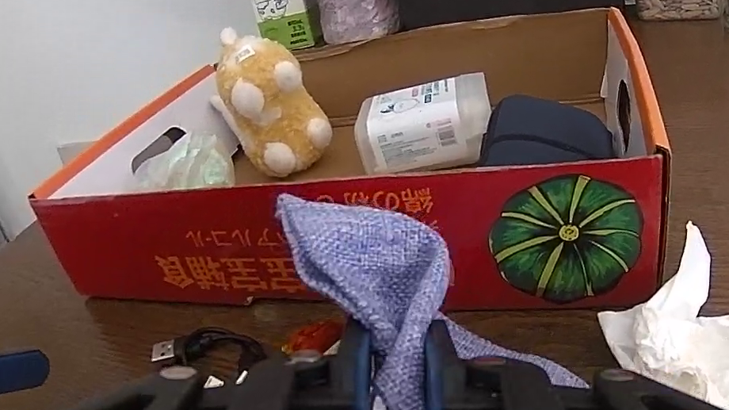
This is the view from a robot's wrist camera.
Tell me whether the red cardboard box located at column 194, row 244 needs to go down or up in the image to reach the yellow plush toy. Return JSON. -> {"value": "up"}
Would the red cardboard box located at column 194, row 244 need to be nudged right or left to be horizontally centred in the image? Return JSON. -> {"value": "right"}
